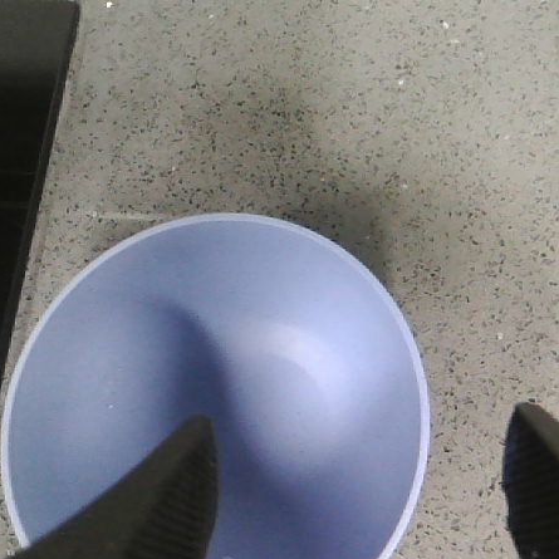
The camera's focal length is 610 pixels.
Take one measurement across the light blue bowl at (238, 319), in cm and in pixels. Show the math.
Actual span: about 14.9 cm
Opposite edges: (28, 342), (423, 471)
Span in the image = sqrt((423 - 28)^2 + (471 - 342)^2) = 416 px
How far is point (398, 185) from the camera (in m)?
0.310
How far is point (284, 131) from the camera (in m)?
0.322
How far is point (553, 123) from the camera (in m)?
0.315
